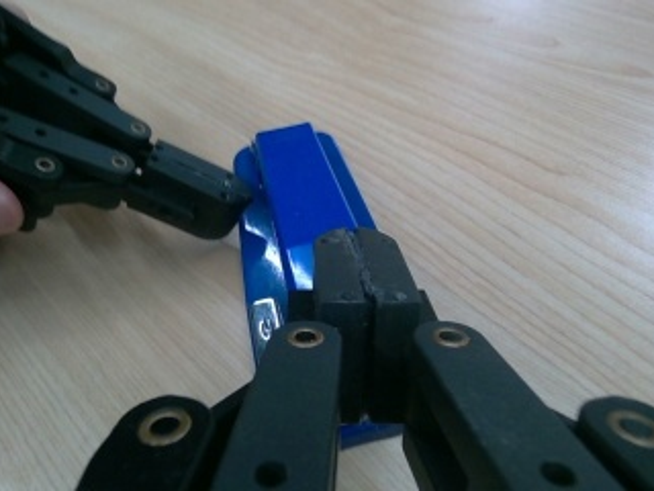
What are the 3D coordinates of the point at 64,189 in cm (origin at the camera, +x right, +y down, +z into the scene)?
(-8.2, -1.7, 13.5)

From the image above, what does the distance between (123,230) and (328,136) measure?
102 mm

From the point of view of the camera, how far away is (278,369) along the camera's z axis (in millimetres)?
63

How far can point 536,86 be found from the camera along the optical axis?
9.33 inches

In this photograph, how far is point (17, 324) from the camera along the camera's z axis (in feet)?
0.564

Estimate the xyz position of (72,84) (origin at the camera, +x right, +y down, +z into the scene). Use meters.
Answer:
(-0.091, -0.057, 0.155)

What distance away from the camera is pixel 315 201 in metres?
0.144

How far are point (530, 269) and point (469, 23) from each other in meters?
0.178

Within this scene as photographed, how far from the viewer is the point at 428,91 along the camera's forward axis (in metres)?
0.240

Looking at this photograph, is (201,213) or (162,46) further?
(162,46)

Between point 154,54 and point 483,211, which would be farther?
point 154,54

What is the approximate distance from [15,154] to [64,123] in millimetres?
32

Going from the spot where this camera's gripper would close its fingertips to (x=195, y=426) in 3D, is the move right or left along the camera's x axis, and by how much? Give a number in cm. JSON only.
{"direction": "left", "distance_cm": 2.3}

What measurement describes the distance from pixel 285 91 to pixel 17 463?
0.204 metres

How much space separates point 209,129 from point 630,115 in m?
0.211

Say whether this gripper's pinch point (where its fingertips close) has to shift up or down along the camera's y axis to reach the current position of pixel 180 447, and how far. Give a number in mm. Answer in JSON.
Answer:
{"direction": "down", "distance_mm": 18}

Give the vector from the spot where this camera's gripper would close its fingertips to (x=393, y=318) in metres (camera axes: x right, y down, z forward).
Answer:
(0.006, 0.006, -0.035)

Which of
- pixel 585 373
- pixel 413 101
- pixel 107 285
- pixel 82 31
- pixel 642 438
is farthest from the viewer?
pixel 82 31

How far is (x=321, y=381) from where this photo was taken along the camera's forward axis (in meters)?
0.061

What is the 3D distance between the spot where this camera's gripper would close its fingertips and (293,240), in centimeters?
2.3

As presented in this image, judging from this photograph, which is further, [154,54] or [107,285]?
[154,54]

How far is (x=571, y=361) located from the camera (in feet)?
0.501

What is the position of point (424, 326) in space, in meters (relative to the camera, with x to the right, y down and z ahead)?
(0.016, 0.013, 0.075)

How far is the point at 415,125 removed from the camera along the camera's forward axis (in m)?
0.224

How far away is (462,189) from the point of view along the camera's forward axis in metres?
0.199

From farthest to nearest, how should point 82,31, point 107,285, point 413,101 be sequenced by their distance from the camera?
point 82,31, point 413,101, point 107,285

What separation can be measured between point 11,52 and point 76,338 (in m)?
0.105
